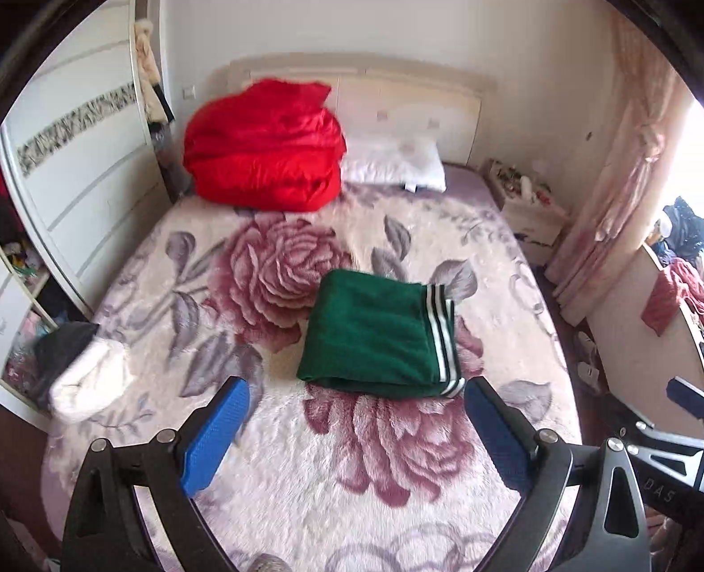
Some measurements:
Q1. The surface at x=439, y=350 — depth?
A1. That's 51 centimetres.

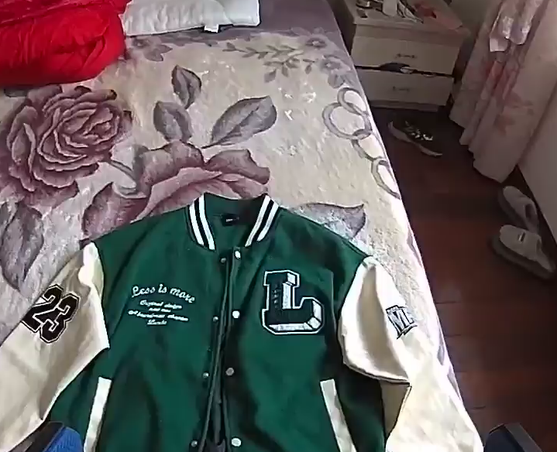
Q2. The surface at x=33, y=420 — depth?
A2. That's 66 centimetres.

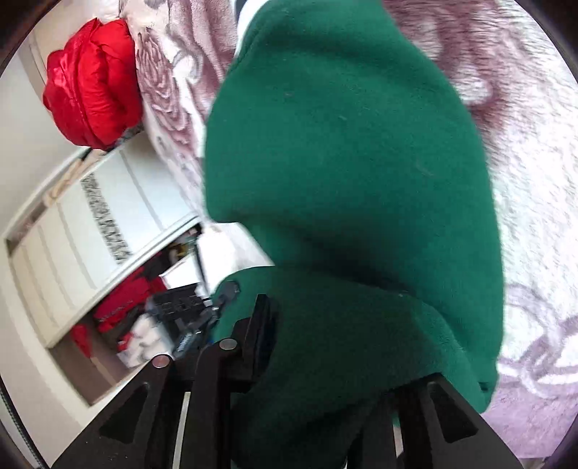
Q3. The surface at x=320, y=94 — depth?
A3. That's 8 centimetres.

